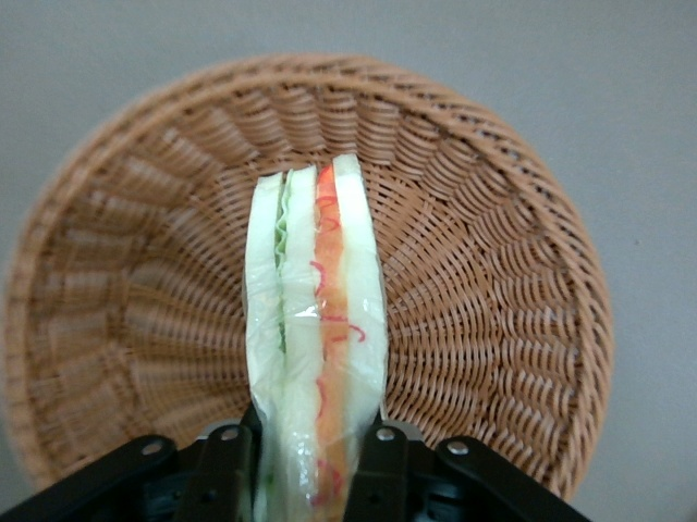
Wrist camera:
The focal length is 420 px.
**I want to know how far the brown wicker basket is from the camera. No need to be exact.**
0.24 meters

